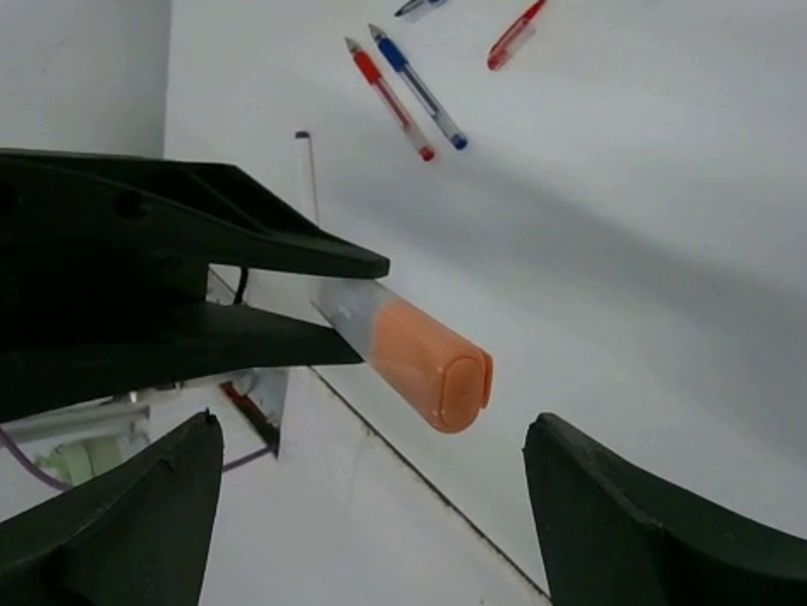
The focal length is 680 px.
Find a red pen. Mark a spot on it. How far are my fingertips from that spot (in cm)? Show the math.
Where the fingertips would meet: at (374, 426), depth ~ 14.9 cm
Red pen: at (521, 31), depth ~ 40.1 cm
Ahead = object depth - fingertip depth = 40.1 - 14.9 = 25.2 cm
Right of the fingertips ~ 8.3 cm
Down from the fingertips ~ -19.8 cm
Straight-line distance = sqrt(ahead**2 + right**2 + down**2) = sqrt(25.2**2 + 8.3**2 + (-19.8)**2) = 33.1 cm
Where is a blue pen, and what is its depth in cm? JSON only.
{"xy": [392, 52], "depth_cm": 48.8}
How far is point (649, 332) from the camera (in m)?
0.36
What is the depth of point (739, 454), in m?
0.33
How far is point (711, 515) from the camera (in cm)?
8.8
